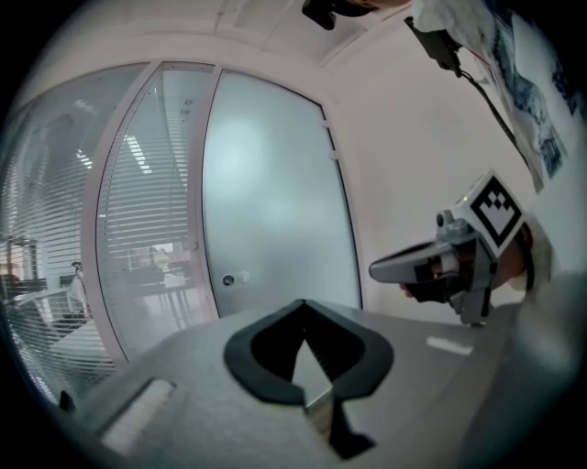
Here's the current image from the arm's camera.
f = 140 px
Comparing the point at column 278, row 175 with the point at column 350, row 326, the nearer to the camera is the point at column 350, row 326.
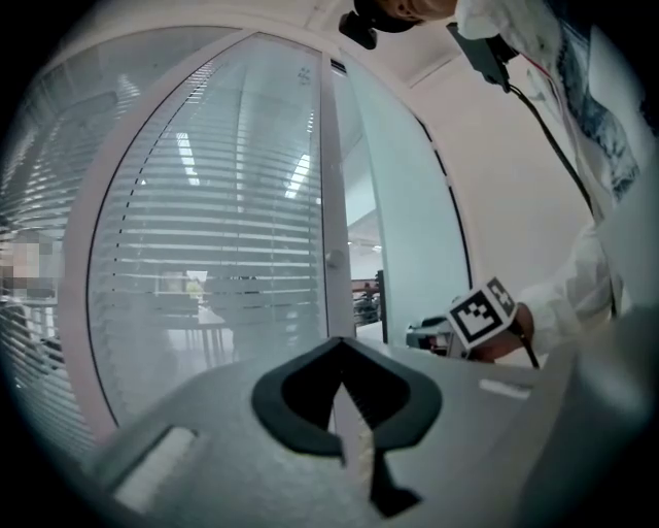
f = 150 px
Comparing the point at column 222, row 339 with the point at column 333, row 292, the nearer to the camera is the point at column 222, row 339.
